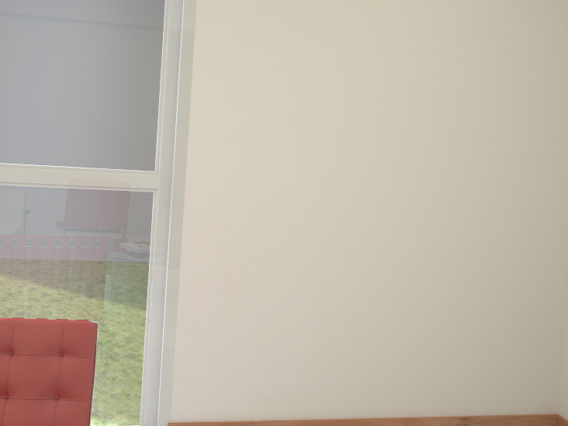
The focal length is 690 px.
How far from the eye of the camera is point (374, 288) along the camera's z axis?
3472mm

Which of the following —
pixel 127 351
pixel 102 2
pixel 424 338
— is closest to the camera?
pixel 102 2

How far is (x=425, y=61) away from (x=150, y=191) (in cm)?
149

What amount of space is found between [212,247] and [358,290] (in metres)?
0.76

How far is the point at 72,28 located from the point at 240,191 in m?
1.07

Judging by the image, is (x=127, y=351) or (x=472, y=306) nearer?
(x=127, y=351)

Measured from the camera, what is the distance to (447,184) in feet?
11.4

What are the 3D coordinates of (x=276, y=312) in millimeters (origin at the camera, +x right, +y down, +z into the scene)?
(-36, 478, 3380)

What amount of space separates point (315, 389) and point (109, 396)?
99cm

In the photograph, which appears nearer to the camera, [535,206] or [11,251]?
[11,251]

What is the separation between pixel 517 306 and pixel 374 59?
1.50m

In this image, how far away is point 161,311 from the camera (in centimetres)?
331

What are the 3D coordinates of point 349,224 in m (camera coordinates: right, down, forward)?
(0.32, 0.06, 3.40)

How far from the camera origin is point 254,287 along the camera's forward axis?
11.0ft

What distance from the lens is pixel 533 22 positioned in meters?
3.47

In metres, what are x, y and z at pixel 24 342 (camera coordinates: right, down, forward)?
(-0.86, 0.43, 2.32)

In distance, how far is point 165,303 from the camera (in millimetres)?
3259

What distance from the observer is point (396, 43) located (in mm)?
3334

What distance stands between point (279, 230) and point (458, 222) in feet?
3.05

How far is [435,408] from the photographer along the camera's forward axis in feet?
11.9

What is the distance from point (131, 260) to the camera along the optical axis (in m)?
3.26

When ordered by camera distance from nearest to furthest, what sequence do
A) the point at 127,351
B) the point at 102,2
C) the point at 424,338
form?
the point at 102,2 → the point at 127,351 → the point at 424,338

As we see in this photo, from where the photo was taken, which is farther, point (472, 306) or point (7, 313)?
point (472, 306)
